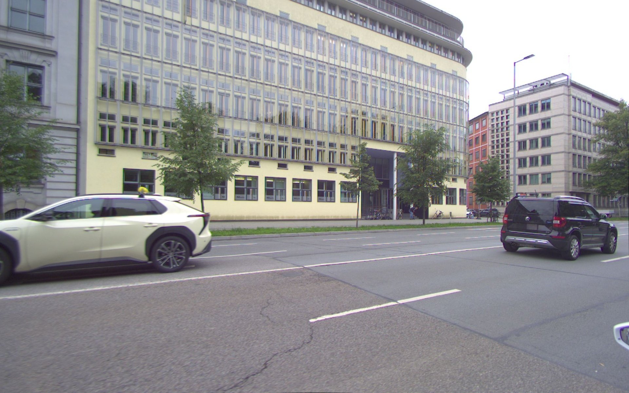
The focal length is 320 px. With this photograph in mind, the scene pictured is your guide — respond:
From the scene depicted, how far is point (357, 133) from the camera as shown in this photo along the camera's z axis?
31368mm

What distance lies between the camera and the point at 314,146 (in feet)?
94.3

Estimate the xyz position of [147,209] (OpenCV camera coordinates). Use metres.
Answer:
(-3.48, 0.22, 6.61)

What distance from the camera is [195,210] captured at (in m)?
7.09

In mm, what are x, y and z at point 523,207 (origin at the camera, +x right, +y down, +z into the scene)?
(5436, 227, 8484)

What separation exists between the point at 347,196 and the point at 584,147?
171 ft

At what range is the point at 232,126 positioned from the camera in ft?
82.6

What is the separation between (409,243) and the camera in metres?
11.2

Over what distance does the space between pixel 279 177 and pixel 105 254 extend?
2165 cm

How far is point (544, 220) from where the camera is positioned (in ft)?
26.7

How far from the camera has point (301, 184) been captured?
28261 millimetres

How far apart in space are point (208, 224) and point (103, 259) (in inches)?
79.0

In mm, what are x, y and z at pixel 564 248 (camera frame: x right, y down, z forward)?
(7609, 1454, 9915)

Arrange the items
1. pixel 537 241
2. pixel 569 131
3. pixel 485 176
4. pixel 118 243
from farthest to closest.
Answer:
pixel 569 131
pixel 485 176
pixel 537 241
pixel 118 243

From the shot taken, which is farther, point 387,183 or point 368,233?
point 387,183

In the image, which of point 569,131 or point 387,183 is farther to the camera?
point 569,131

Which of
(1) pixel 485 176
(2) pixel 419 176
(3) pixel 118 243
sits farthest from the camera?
(1) pixel 485 176

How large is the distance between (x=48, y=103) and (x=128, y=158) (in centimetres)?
516

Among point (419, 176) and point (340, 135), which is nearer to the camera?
point (419, 176)

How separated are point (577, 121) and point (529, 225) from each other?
63.4 metres

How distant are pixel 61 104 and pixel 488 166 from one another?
31.2 metres

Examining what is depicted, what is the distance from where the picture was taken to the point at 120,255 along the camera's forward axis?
6.22 meters

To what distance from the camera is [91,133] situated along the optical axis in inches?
804
